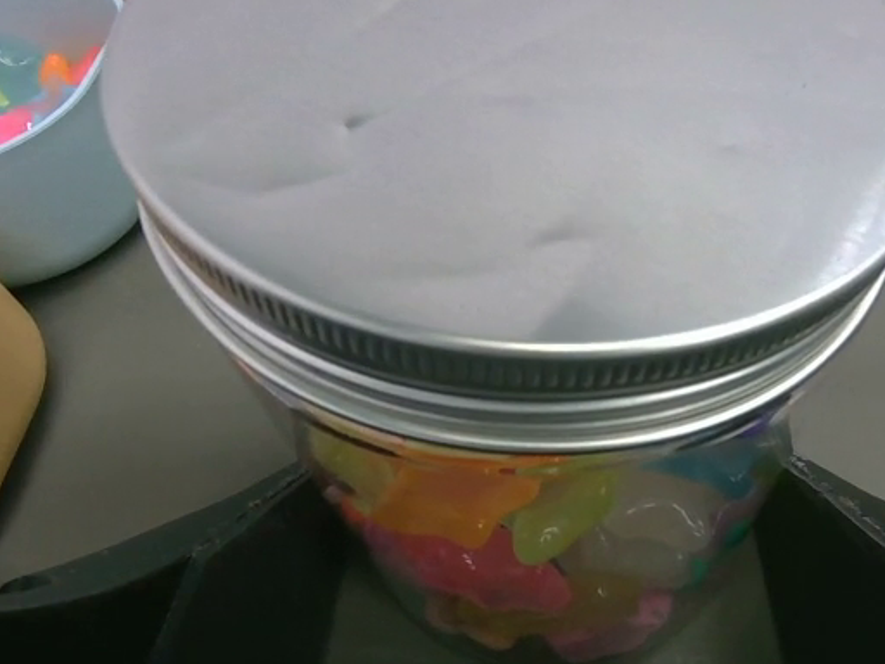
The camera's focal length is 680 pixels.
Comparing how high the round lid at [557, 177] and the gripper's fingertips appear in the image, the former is higher.
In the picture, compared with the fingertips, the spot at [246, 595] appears lower.
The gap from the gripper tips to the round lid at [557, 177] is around 9.9 centimetres.
